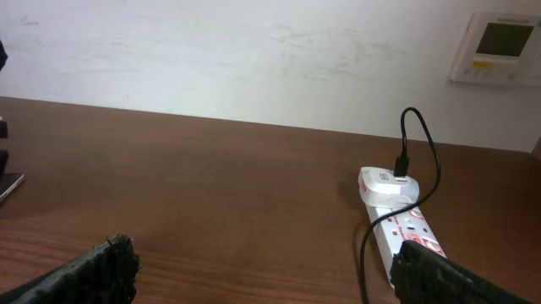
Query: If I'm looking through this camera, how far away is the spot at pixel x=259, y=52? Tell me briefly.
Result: 557 millimeters, roughly.
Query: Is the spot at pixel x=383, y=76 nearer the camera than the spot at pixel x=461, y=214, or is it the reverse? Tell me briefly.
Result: The spot at pixel x=461, y=214 is nearer.
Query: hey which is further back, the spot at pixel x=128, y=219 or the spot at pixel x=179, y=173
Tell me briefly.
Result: The spot at pixel x=179, y=173 is further away.
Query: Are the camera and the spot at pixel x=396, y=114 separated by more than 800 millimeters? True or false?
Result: False.
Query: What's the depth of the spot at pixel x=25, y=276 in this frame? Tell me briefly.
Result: 262 millimeters, roughly.
